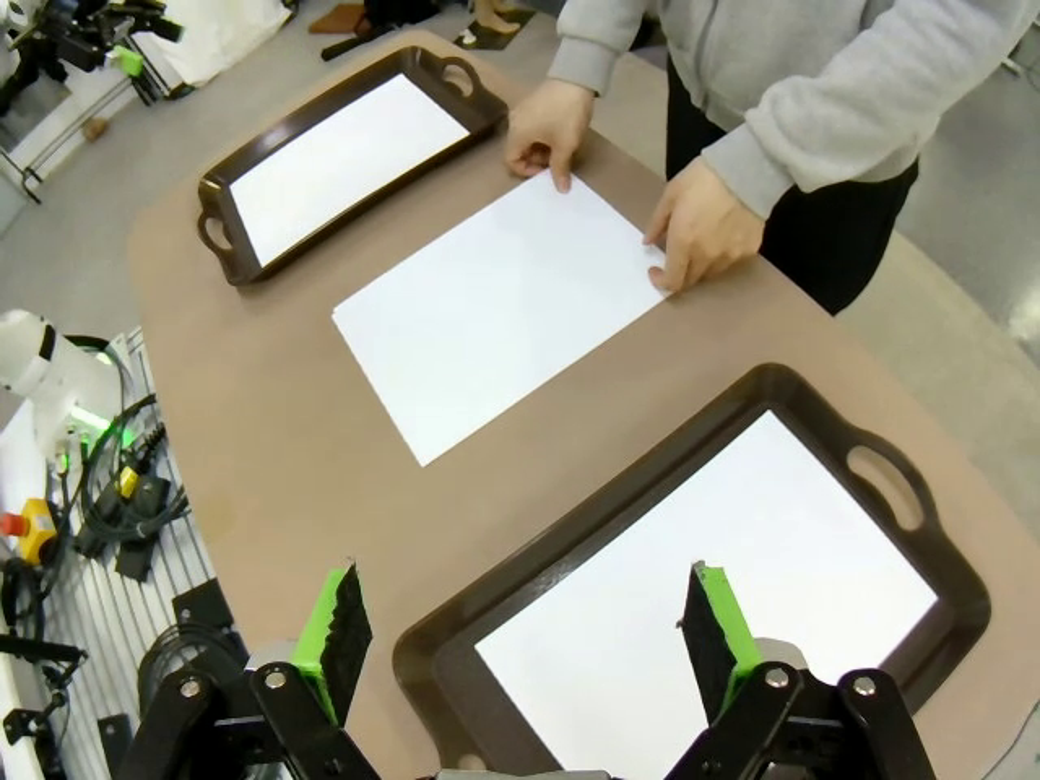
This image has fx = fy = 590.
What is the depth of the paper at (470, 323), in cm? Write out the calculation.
True span: about 29.6 cm
Endpoints: (375, 389), (623, 220)
Span in pixels = sqrt((623 - 375)^2 + (389 - 220)^2) = 300 px
Depth = focal length * true span / span in pixels = 590 * 29.6 / 300 = 58.2 cm
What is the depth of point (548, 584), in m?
0.427
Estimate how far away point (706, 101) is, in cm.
59.7
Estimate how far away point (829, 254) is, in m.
0.678
